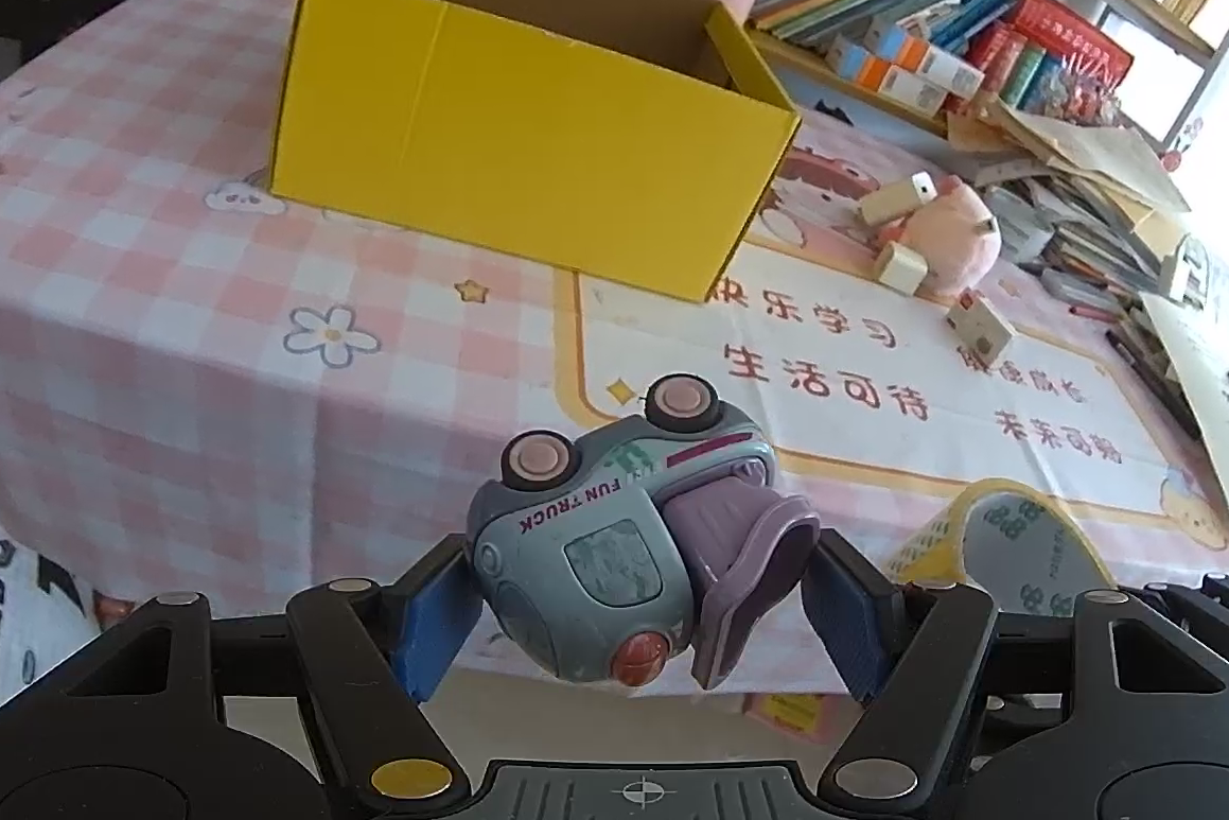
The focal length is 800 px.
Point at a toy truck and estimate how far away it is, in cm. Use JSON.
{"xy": [616, 558], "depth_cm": 11.9}
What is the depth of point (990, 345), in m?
0.512
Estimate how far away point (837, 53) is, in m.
0.849
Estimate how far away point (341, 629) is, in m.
0.085
